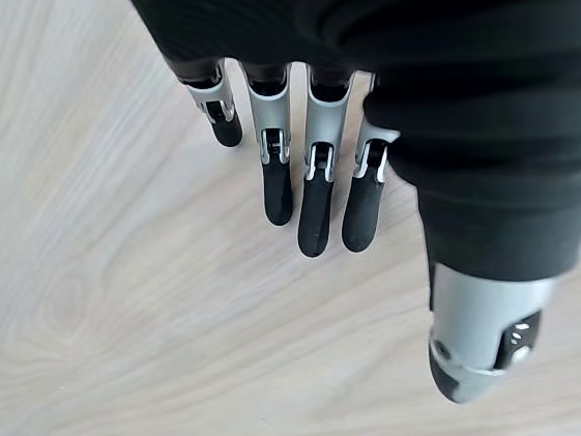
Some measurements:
Q1. In this picture, how far from the camera is pixel x=51, y=298? Round it.
A1. about 31 cm

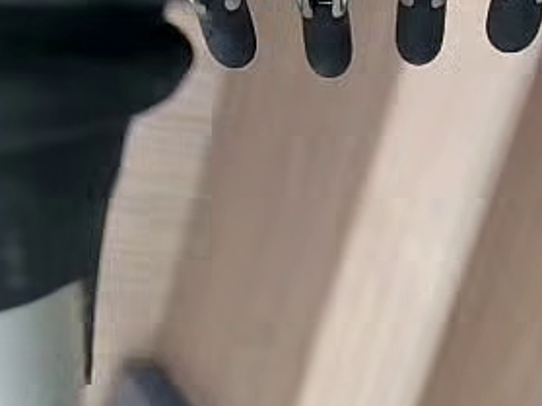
Q2. In this picture, how far from the camera is pixel x=45, y=243? Round it.
A2. about 6 cm

